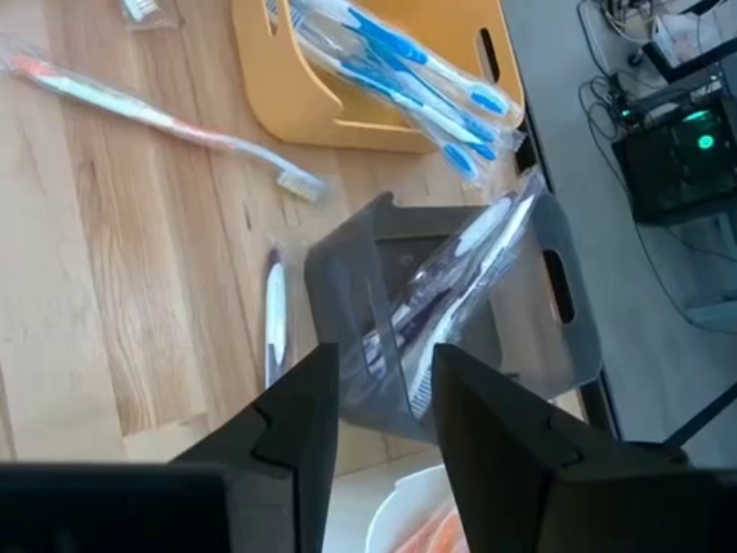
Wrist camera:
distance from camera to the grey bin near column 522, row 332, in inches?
About 16.0 in

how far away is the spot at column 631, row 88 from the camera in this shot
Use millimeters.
About 2852 mm

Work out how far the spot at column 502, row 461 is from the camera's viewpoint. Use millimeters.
About 71 mm

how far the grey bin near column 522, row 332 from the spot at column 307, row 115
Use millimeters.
About 241 mm

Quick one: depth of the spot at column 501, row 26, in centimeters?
About 38.8 cm

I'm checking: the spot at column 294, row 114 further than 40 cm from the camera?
No

